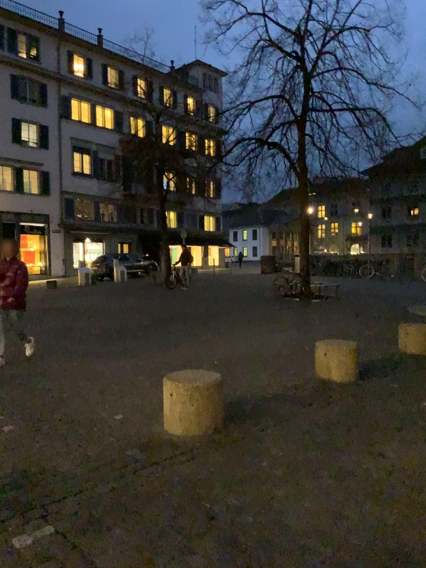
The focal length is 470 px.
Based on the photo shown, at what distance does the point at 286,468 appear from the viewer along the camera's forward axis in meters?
3.09

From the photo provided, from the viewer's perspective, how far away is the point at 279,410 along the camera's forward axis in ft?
13.9

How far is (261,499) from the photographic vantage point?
2.69 metres

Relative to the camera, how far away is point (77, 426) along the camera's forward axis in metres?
3.79

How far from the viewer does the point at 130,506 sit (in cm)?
259

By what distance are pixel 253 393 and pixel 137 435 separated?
1522mm

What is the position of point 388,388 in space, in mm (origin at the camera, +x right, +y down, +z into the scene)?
(1838, 1153, 4914)

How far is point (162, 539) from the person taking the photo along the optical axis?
2.29 meters

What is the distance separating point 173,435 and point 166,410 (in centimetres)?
20

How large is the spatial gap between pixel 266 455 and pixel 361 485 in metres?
0.68

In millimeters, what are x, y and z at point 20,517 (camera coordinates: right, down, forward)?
(-1007, 1254, 2469)

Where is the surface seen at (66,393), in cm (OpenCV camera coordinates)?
(-144, 114, 465)

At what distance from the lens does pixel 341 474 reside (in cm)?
300

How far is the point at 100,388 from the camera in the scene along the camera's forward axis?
4820mm

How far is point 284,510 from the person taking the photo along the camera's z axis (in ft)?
8.43
